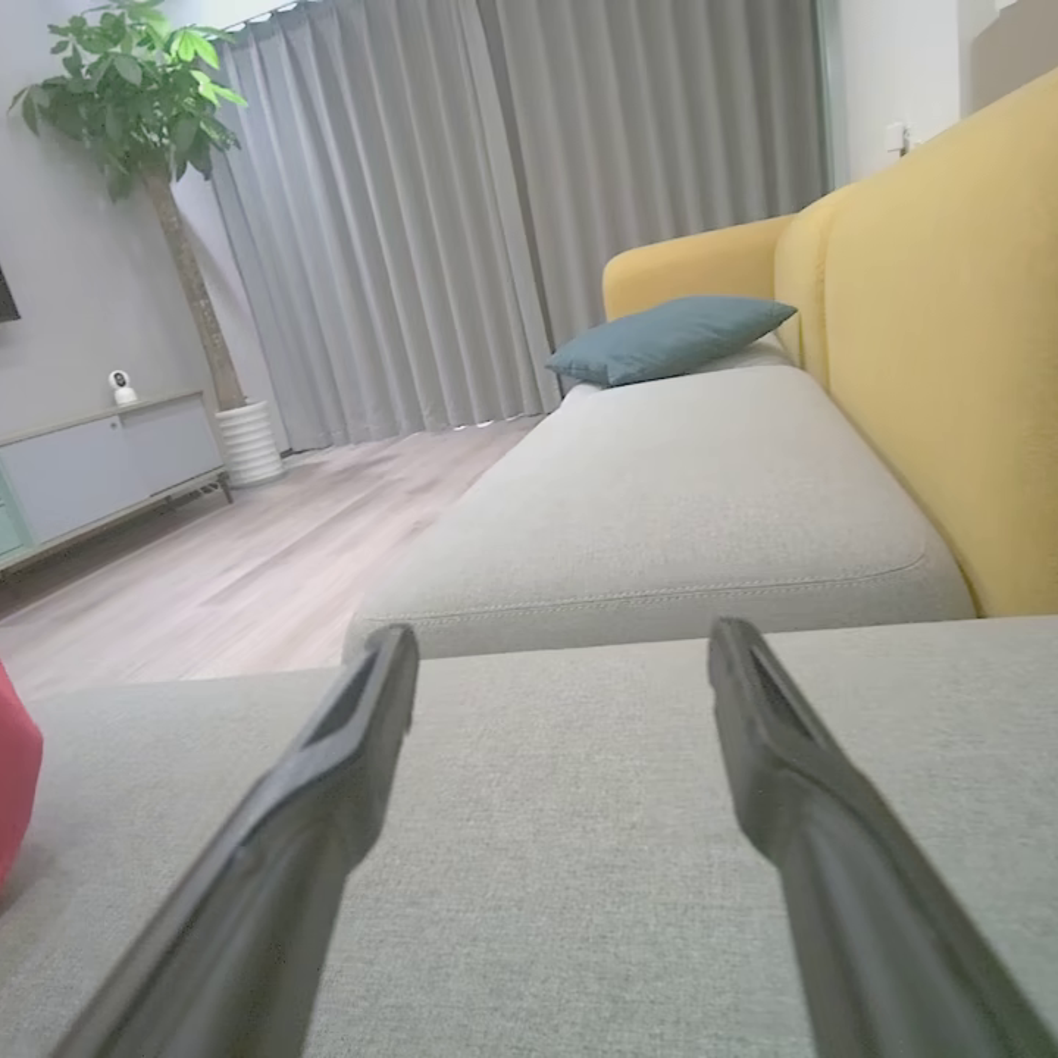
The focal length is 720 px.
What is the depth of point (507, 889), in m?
0.255
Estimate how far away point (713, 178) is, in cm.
324.2
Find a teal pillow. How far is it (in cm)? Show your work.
Position in the image: (666, 340)
Endpoints: (564, 376), (777, 302)
Size in the image = sqrt((777 - 564)**2 + (376 - 302)**2) = 225 px
Real size ~ 51.8 cm
Depth = focal length * real size / size in the image = 720 * 51.8 / 225 = 165.8 cm
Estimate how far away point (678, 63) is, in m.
3.097
